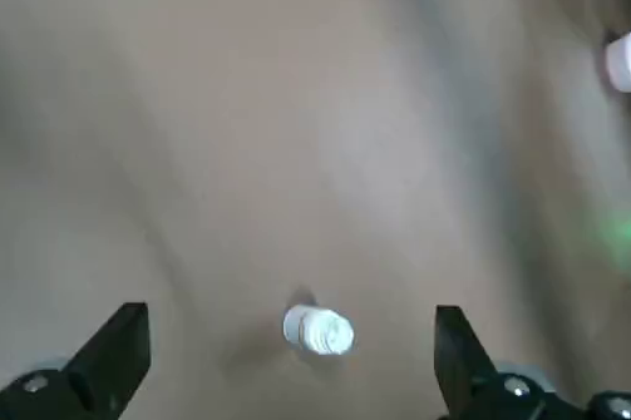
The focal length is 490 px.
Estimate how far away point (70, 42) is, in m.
0.329
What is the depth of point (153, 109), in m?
0.360
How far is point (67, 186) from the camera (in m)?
0.317
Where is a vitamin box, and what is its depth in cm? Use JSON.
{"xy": [319, 331], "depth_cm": 37.4}
